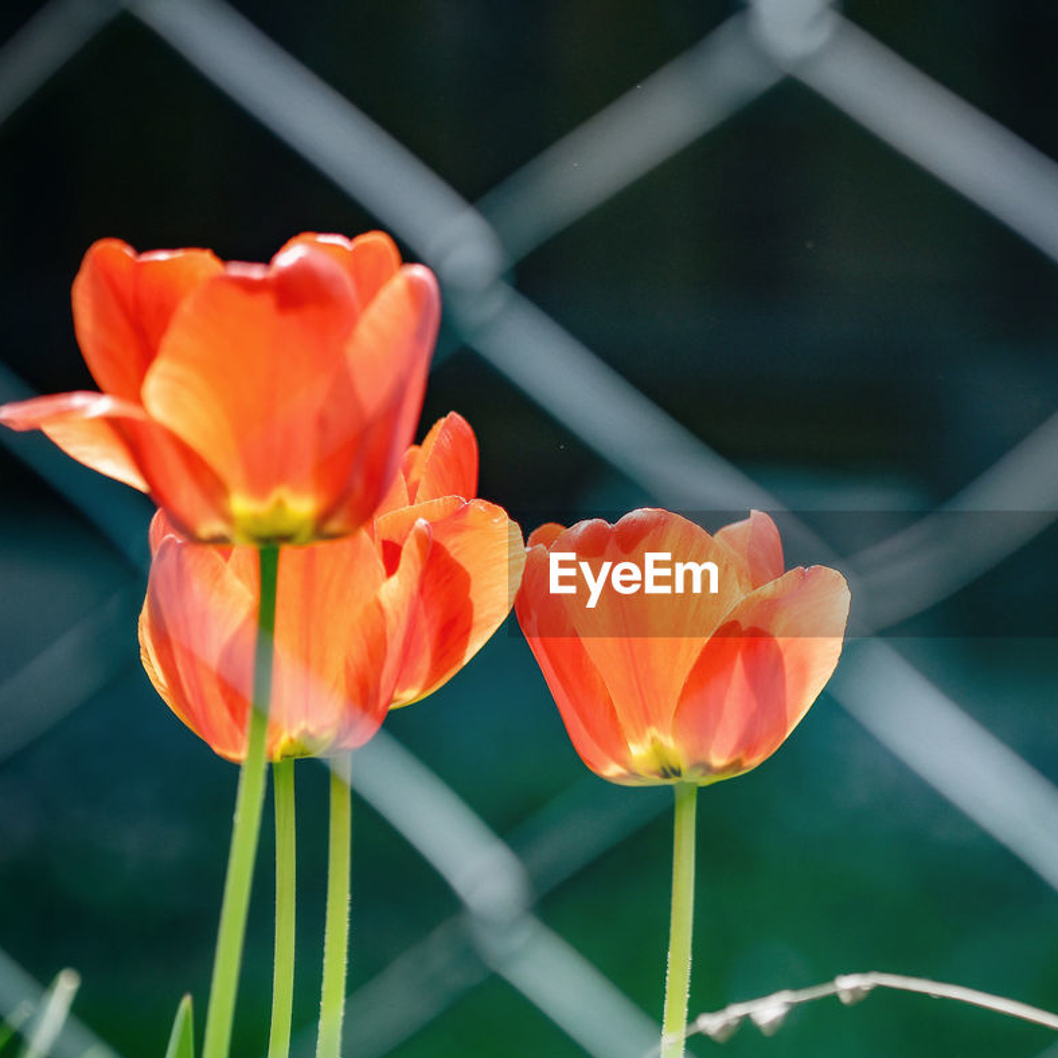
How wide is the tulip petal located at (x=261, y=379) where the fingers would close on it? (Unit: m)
0.034 m.

